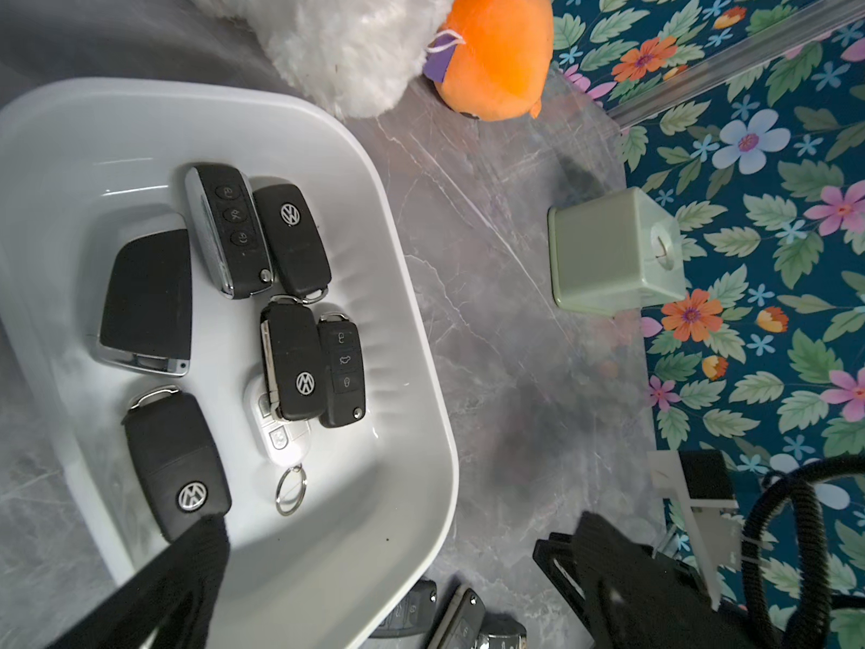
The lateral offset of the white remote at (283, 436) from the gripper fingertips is 3 inches to the left.
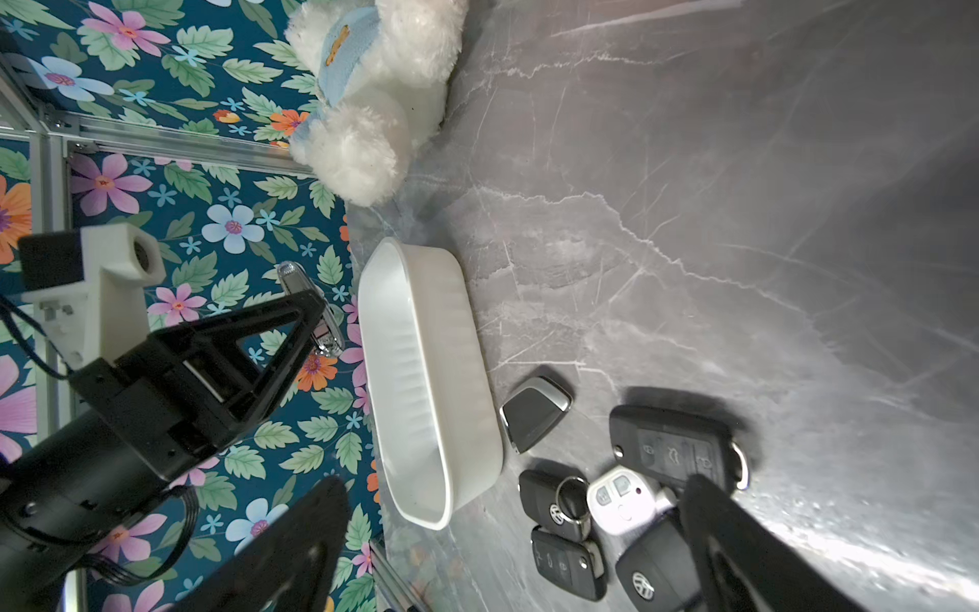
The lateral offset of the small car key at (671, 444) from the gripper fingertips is 3 inches to the right.
